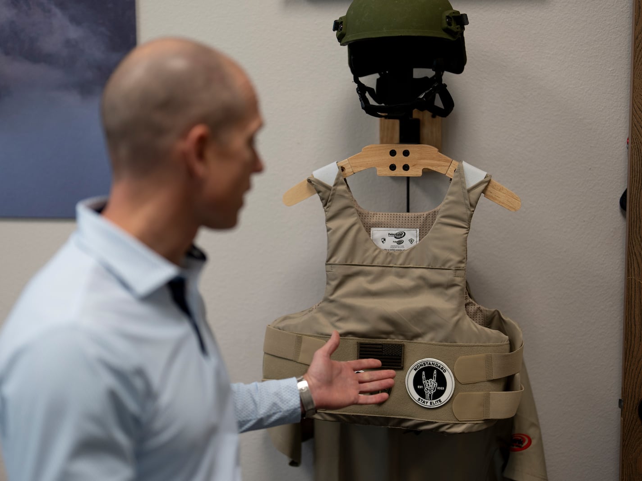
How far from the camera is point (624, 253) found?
5.09ft

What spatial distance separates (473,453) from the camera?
1.46 metres

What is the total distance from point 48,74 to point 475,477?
155 cm

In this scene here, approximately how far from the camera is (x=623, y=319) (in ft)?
5.10

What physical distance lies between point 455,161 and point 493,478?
784mm

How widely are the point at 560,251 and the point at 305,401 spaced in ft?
2.75

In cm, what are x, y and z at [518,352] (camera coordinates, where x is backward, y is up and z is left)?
(-131, -24, -42)

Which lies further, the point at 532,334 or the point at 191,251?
the point at 532,334

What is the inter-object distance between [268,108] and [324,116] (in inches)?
6.0

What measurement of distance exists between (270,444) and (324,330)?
54cm

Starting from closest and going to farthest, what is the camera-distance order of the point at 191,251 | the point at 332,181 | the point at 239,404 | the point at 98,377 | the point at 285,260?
1. the point at 98,377
2. the point at 191,251
3. the point at 239,404
4. the point at 332,181
5. the point at 285,260

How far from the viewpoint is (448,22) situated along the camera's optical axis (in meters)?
1.28

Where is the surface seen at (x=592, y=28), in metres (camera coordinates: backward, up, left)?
(-1.50, 0.52, -0.67)

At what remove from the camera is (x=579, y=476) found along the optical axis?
1611mm

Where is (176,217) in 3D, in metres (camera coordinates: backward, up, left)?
(-0.73, 0.03, 0.17)

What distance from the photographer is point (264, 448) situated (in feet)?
5.66

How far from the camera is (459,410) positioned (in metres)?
1.27

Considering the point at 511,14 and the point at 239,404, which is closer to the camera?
the point at 239,404

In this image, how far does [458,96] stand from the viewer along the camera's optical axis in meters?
1.55

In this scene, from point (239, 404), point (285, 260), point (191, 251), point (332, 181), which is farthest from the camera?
point (285, 260)

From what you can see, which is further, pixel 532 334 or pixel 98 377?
pixel 532 334

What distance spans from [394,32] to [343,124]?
39 centimetres

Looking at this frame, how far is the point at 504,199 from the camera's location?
1349 mm
